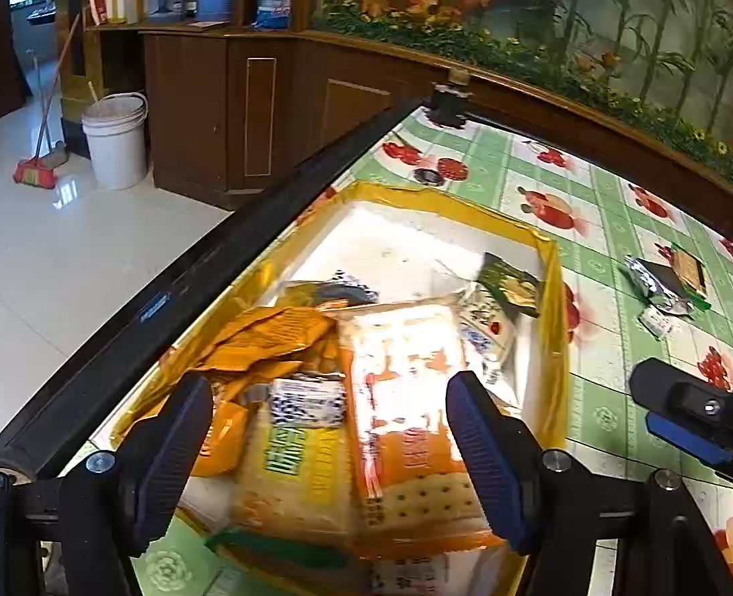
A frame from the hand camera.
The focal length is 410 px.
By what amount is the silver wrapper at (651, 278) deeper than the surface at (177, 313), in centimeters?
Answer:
Approximately 10.1 cm
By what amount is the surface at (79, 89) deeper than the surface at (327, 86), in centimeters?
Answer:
Approximately 21.7 cm
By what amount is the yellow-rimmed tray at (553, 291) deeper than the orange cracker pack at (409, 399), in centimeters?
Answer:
Approximately 10.8 cm
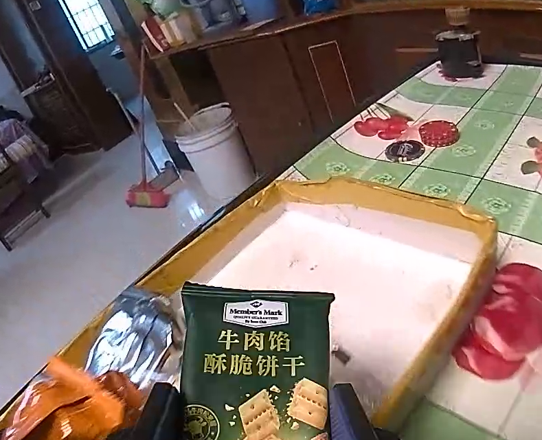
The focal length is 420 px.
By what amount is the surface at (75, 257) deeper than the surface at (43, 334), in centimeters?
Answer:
Approximately 46.6 cm
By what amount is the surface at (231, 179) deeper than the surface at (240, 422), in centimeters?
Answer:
Approximately 187.4 cm
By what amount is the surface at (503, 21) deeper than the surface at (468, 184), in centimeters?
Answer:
Approximately 64.0 cm
